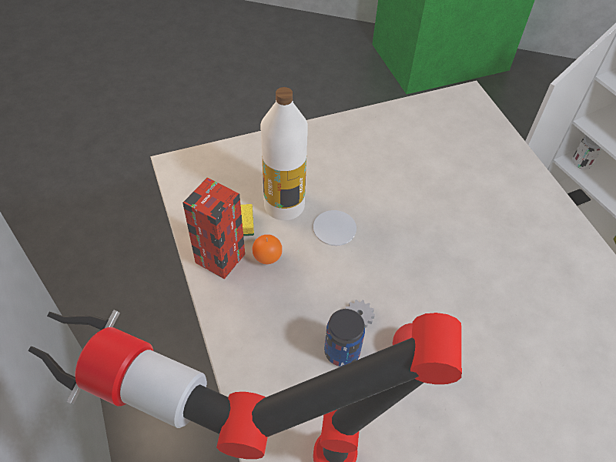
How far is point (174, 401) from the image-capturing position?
2.255 ft

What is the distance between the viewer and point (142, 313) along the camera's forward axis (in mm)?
2227

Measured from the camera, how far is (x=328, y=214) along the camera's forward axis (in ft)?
4.308

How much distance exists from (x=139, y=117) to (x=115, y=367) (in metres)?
2.307

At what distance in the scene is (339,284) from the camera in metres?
1.213

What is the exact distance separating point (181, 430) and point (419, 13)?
1.939 metres

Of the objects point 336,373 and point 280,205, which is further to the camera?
point 280,205

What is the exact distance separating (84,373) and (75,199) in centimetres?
197.3

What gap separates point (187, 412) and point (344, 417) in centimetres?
23.6

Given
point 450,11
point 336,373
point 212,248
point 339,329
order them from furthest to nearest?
point 450,11 > point 212,248 > point 339,329 > point 336,373

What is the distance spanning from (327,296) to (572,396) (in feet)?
1.556

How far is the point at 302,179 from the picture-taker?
1.228 metres

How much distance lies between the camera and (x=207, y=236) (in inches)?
44.03

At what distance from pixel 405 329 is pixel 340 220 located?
0.312 meters

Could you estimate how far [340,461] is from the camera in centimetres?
96.7

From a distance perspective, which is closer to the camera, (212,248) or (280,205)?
(212,248)

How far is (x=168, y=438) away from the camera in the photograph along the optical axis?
6.430ft

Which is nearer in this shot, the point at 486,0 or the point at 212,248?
the point at 212,248

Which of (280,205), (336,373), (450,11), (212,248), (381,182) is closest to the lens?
(336,373)

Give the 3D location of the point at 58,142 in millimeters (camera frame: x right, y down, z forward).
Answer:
(-1106, -392, 2725)

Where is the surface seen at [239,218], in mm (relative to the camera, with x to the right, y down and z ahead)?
(-127, -24, 1145)

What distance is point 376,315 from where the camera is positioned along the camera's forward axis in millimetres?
1174

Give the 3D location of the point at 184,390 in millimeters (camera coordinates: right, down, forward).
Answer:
(-139, 180, 690)
